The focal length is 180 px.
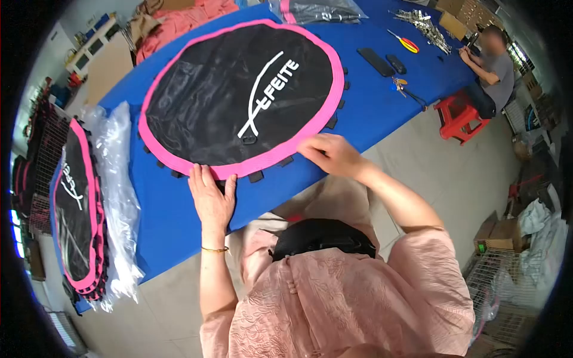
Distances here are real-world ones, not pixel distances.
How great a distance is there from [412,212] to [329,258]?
19.5 centimetres

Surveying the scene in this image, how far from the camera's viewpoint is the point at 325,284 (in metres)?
0.226

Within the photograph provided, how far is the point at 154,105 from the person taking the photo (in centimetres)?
47.5

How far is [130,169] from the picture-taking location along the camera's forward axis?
428 millimetres

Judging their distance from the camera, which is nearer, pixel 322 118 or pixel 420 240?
pixel 420 240

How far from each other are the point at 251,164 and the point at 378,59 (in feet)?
2.054

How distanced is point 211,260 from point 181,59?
0.767 metres

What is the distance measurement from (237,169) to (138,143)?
0.396 metres

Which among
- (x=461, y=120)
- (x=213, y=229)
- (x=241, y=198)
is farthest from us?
(x=461, y=120)

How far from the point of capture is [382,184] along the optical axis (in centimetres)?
34.0

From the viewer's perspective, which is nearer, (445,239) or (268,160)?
(445,239)

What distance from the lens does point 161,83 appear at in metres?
0.507

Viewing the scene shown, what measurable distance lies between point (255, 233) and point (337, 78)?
1.808ft

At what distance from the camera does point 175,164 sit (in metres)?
0.431

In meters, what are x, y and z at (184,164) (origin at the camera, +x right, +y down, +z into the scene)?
(-0.290, -0.034, 0.431)

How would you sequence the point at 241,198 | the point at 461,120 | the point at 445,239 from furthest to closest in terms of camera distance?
the point at 461,120, the point at 241,198, the point at 445,239

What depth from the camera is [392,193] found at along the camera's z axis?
33.2 cm

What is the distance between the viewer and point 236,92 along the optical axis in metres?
0.498

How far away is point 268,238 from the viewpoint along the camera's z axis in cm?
52.8

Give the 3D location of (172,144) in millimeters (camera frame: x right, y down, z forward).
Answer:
(-354, -96, 451)

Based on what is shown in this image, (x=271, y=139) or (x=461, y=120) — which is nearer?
(x=271, y=139)

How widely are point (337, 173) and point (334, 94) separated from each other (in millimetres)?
273

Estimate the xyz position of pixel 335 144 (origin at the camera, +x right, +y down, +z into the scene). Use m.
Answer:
(0.084, -0.066, 0.357)
